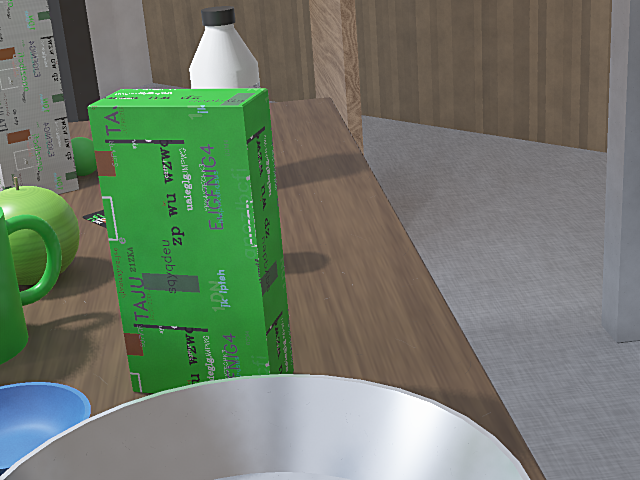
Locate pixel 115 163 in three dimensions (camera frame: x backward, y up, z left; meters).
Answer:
(-0.544, 0.042, 0.111)

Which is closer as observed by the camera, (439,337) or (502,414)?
(502,414)

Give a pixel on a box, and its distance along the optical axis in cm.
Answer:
(193, 233), 54.6 cm

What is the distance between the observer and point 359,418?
497 millimetres

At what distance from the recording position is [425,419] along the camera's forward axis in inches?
18.77

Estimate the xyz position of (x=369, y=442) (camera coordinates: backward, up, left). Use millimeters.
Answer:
(-492, -100, -24)

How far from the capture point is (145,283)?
1.861 ft

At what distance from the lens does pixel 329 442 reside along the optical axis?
0.500 m

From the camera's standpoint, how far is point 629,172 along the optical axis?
5.739 feet

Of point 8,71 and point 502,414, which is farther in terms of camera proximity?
point 8,71

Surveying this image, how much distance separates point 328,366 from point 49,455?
198 mm

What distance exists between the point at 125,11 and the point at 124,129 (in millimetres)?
3884

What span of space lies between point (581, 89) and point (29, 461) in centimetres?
273.5

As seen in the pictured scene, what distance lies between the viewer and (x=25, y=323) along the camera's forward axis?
677mm

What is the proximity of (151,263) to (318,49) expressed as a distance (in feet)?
6.929

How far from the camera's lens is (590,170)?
2840mm

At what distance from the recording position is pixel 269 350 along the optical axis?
0.563 meters
